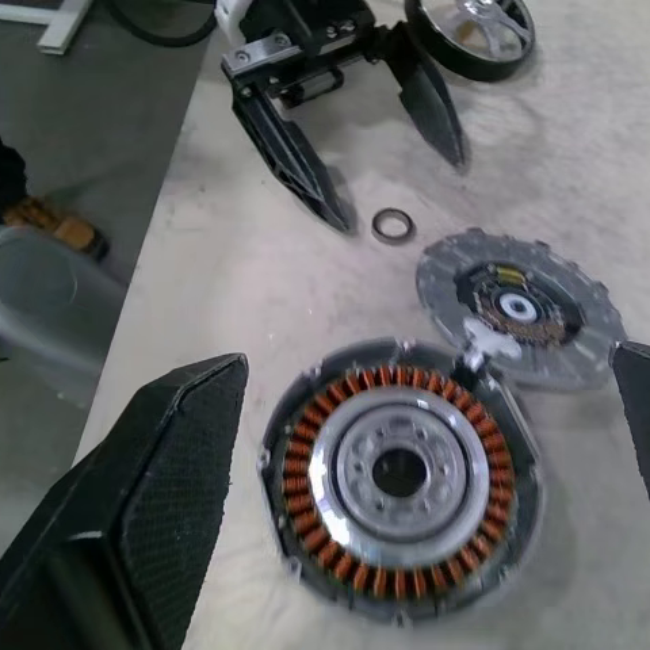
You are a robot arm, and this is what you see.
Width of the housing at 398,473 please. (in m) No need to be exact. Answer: About 0.09 m
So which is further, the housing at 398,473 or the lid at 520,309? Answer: The lid
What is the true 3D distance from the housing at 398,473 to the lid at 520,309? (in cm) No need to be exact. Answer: About 9 cm
